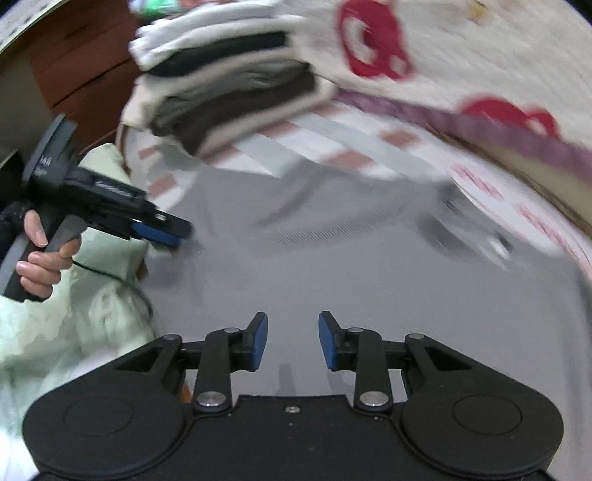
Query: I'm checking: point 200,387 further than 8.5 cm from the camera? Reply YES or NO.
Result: NO
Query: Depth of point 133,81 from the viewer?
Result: approximately 58.1 cm
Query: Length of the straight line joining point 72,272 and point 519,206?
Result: approximately 59.2 cm
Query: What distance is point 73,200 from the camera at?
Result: approximately 18.4 cm
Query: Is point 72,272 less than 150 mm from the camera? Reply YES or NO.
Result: NO
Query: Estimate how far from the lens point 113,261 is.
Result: approximately 29.3 cm
